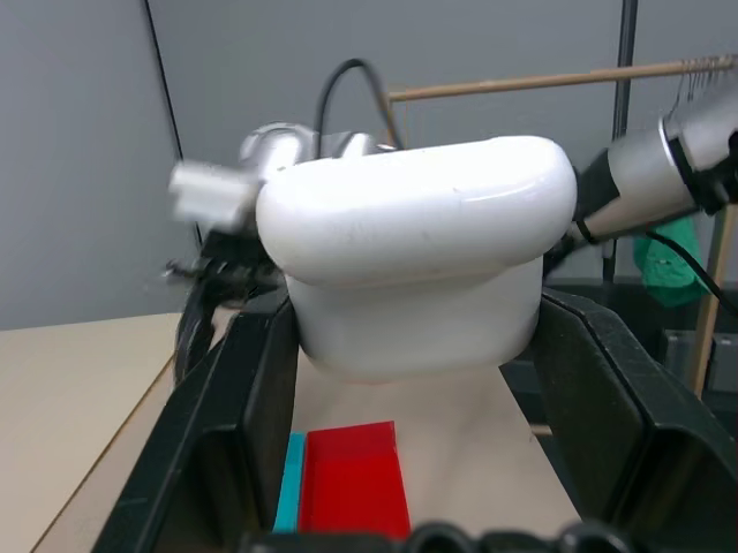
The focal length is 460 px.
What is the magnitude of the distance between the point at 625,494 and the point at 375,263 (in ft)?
0.163

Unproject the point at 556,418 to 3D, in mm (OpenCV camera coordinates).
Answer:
(34, 25, 82)

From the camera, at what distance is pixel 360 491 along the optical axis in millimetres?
339

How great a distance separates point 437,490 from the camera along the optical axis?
335 mm

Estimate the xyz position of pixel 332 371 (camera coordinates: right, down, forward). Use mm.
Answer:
(-8, 19, 93)

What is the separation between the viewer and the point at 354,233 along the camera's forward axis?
7.0 cm

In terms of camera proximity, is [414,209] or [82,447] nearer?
[414,209]

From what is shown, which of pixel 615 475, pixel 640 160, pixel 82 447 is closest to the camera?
pixel 615 475

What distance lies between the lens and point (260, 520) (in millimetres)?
69

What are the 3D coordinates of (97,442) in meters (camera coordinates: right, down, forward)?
(-0.267, 0.161, 0.441)

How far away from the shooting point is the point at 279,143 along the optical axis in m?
0.264

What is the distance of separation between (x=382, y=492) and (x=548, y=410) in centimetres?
28.5

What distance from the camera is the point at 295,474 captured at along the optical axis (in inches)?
13.20

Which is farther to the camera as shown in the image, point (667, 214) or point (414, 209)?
point (667, 214)

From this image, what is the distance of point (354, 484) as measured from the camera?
34.5 cm

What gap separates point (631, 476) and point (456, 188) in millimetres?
48

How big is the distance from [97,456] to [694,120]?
0.548 m

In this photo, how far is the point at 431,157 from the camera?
0.073 m

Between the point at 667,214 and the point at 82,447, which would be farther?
the point at 82,447

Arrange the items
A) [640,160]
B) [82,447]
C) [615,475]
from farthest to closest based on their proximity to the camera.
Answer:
[82,447], [640,160], [615,475]

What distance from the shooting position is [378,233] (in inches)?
2.75

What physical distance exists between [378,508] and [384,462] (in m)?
0.042

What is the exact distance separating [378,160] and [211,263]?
199mm
